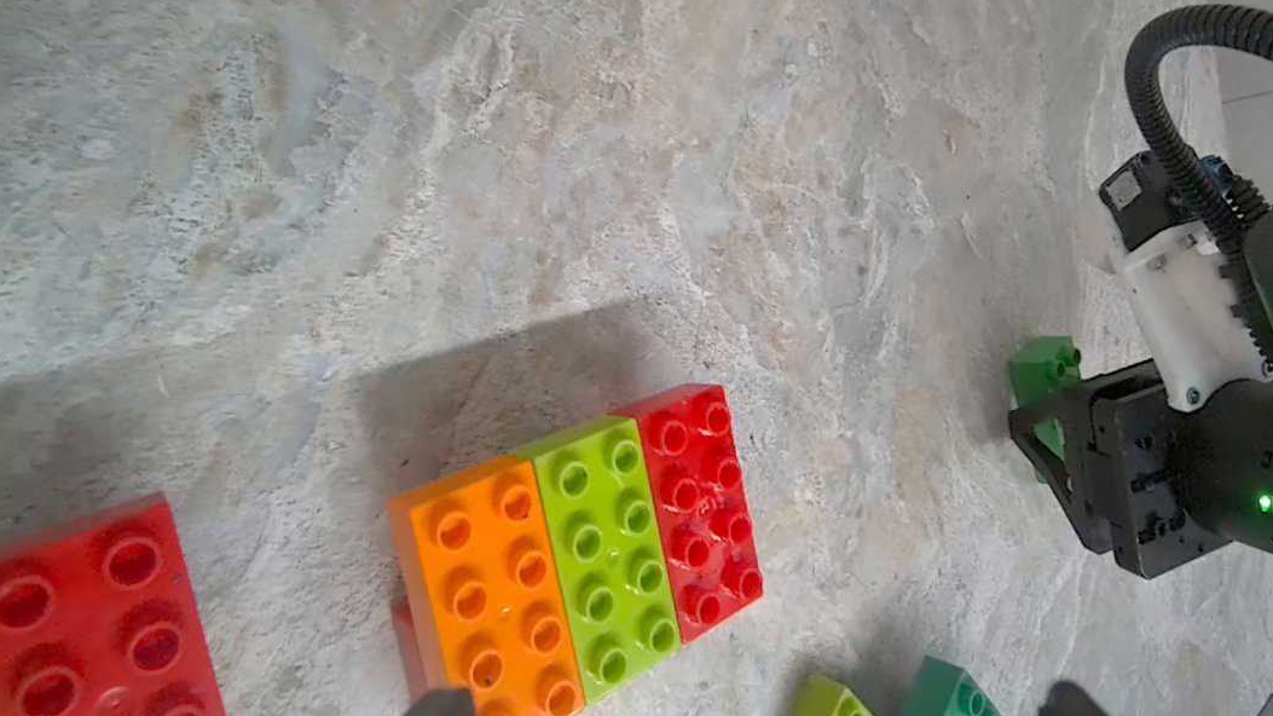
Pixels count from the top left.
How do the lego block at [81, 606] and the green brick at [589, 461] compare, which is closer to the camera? lego block
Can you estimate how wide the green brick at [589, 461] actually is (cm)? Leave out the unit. 2.8
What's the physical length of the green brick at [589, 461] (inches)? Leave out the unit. 2.5
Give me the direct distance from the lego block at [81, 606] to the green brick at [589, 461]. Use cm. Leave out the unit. 10.4
